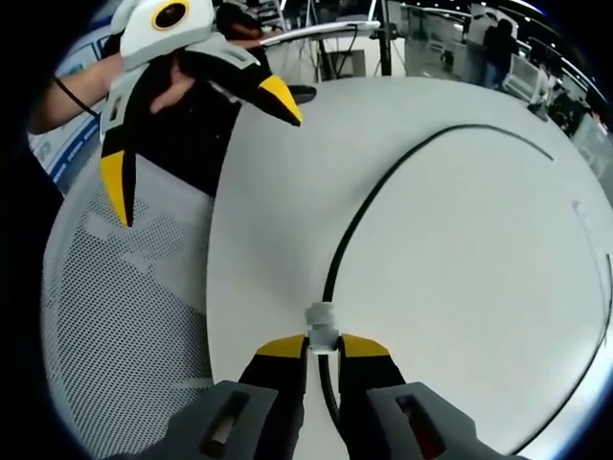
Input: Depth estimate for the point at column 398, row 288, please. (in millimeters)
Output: ~142 millimeters
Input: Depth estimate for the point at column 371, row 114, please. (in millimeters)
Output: ~262 millimeters
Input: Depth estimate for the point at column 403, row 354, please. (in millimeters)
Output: ~118 millimeters
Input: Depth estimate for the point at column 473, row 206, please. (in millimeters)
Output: ~162 millimeters
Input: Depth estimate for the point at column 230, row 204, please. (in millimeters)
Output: ~215 millimeters
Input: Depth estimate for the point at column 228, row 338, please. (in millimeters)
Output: ~144 millimeters
